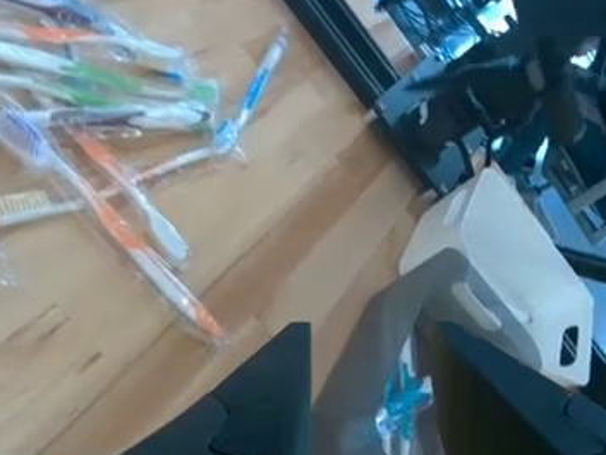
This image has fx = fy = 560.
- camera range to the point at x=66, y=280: 32 cm
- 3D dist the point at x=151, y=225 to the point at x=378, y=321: 19 cm
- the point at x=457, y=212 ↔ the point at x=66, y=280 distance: 33 cm
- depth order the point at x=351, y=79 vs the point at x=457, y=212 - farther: the point at x=351, y=79
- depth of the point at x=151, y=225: 36 cm
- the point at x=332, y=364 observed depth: 42 cm
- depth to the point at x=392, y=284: 46 cm
